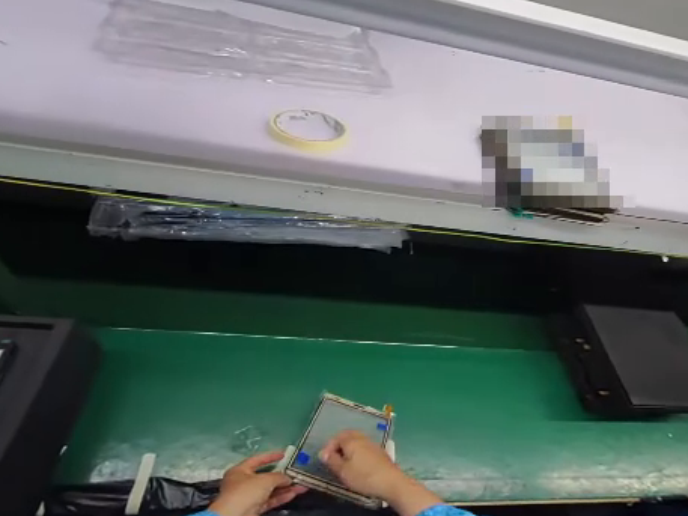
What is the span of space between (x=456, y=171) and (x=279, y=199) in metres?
0.221

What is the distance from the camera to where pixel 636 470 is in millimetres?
772

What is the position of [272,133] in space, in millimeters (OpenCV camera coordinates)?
(-77, -185, 544)

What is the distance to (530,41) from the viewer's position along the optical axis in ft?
0.860

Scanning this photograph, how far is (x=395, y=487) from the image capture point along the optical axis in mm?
477

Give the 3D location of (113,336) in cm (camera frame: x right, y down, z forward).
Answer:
(-44.2, 20.2, 93.4)

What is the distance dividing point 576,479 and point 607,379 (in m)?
0.243

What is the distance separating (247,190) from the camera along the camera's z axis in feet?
1.623

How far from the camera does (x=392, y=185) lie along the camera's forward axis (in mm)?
514

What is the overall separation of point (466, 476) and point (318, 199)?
2.039 feet

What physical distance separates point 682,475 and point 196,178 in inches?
40.76

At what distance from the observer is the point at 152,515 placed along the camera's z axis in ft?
2.077

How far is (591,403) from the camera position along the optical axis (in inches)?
33.44

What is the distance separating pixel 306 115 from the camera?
1.893 ft

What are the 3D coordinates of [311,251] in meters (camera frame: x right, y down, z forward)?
(-0.067, -0.017, 1.034)

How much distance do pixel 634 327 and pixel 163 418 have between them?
867 mm

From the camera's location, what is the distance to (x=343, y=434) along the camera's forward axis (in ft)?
1.895

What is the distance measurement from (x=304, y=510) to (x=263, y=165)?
3.044 ft
